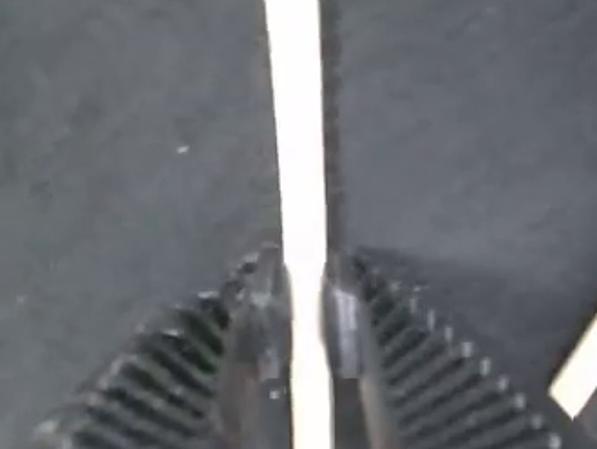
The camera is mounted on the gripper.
Query: what is distance of the spot at (210, 13) to the camera
A rough figure will do. Don't use digits.
Result: eleven centimetres
Query: What's the straight distance from the loose chopstick @ (284, 13) over to the spot at (22, 330)? A rough figure will do. Don't use digits.
Result: six centimetres
Query: depth from camera for the loose chopstick @ (284, 13)
A rough figure will do. Don't use digits.
Result: eleven centimetres
Query: How far apart, point to point, are the spot at (71, 80) and the spot at (232, 314)? A rough figure will do. Don't use digits.
Result: four centimetres
